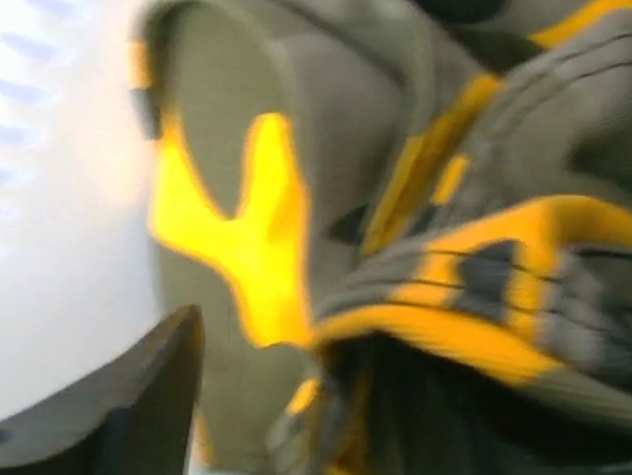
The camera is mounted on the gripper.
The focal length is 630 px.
does the spot at (176,401) sit further than 30 cm away from the lens
True or false? False
Tell me the distance between the camera and the spot at (178,125). Round it. Estimated at 18 cm.
depth of the spot at (256,296)
Round it. About 21 cm from the camera.
The spot at (230,220) vs the spot at (285,44), which is nearer the lens? The closer one is the spot at (285,44).
Checking: how far is the spot at (480,131) from the spot at (230,220)? Round it. It's about 9 cm.
please estimate depth for the spot at (212,176)
Round it. 19 cm or so.
Given 20 cm, is the spot at (480,131) nearer the camera than that? True or false? True
Q: distance between the spot at (176,401) and the spot at (256,296)? Round it. Looks like 10 cm.
